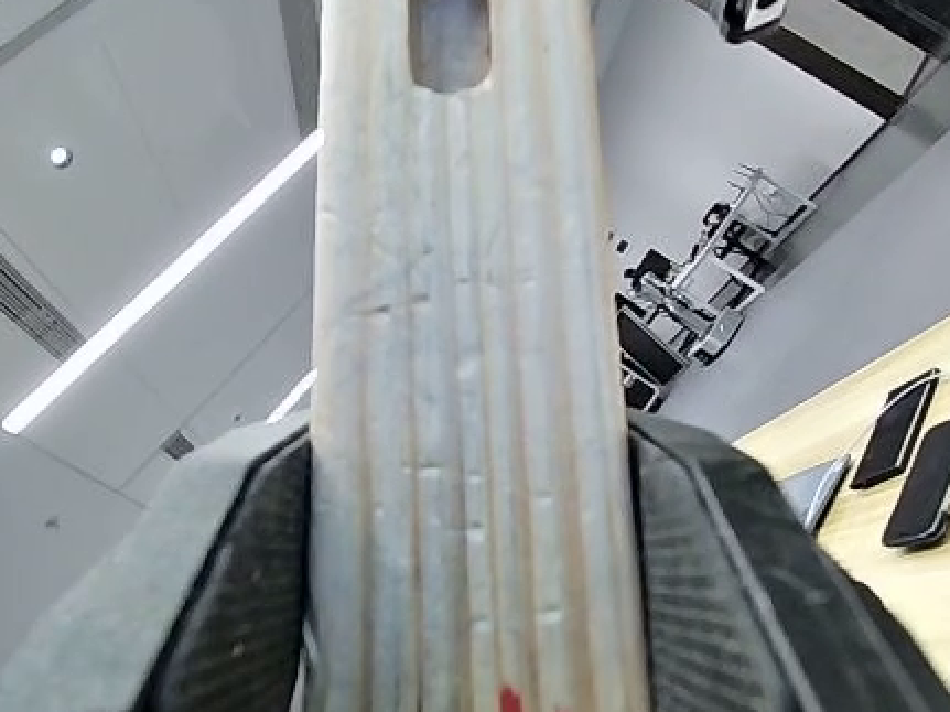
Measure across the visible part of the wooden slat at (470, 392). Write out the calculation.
Real size ≈ 3.8 cm
Opposite edges: (314, 392), (620, 392)
Apparent size = 620 - 314 = 306 px
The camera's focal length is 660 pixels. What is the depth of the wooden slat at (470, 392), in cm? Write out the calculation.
Depth = focal length * real size / apparent size = 660 * 3.8 / 306 = 8.2 cm
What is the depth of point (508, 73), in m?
0.090
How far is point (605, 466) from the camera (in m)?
0.079
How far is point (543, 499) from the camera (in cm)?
7.9
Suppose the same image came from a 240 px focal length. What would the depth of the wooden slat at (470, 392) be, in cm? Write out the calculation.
Depth = focal length * real size / apparent size = 240 * 3.8 / 306 = 3.0 cm
